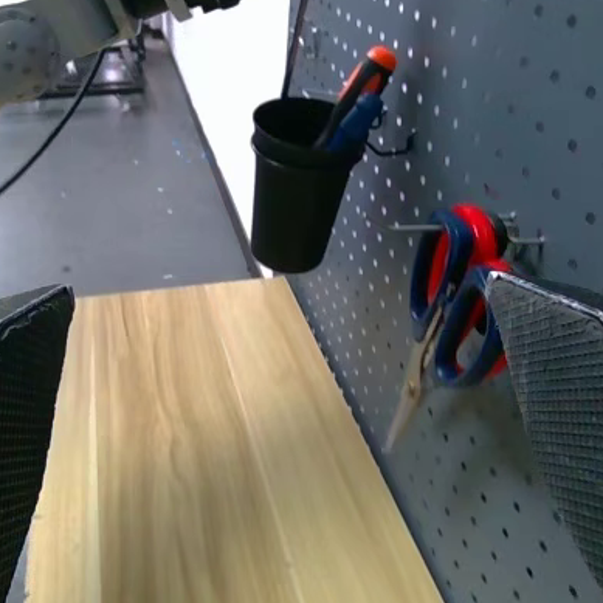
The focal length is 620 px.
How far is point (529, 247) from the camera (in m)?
0.306
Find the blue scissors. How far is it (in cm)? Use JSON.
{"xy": [459, 253], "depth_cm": 29.7}
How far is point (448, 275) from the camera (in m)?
0.306
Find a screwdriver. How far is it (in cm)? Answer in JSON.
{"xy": [369, 76], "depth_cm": 38.1}
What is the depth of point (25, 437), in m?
0.081
